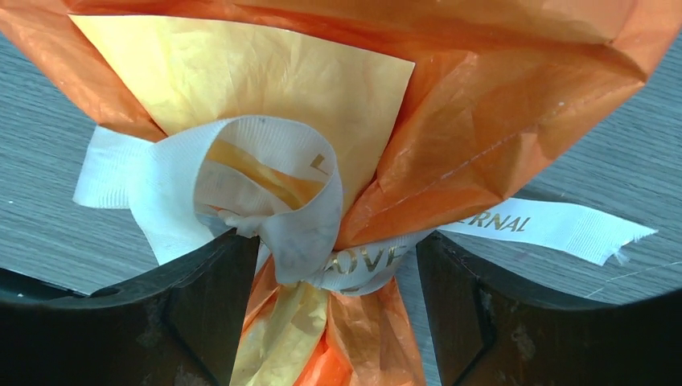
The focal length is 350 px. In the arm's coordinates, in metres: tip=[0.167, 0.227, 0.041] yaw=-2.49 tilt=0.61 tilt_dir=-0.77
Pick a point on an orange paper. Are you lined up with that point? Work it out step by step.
Orange paper: pixel (532, 64)
Spot straight below the gripper: (335, 233)
Gap right in the image ≈ 0.059 m
Gap up in the image ≈ 0.066 m
Image right, in the arm's axes = (cos(yaw), sin(yaw)) = (cos(-2.49), sin(-2.49)) = (-0.795, -0.606)
Image up, in the arm's axes = (-sin(yaw), cos(yaw)) = (0.606, -0.795)
Move = gap right · image right + gap up · image up = 0.059 · (-0.795, -0.606) + 0.066 · (0.606, -0.795) = (-0.007, -0.088) m
Goal = tip + move = (0.167, 0.227) + (-0.007, -0.088) = (0.160, 0.139) m
Distance to move = √((-0.007)² + (-0.088)²) = 0.088 m
Lined up (within 0.02 m)? 0.088 ≥ 0.02, so no
